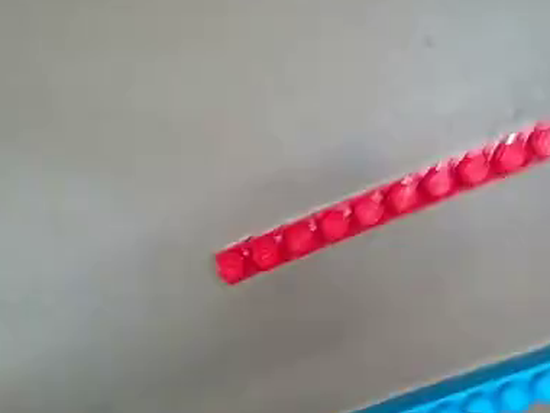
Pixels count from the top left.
Which object lies further away from the lens, pixel x=162, y=176 or the blue block at x=502, y=386?

pixel x=162, y=176

I want to know how far pixel x=141, y=373 is from the blue block at x=502, y=386. Answer in cm. No need to be exact.

around 35cm

Distance from the red block at x=387, y=203 to pixel x=427, y=235 in cm? No need to be exact.

around 7cm

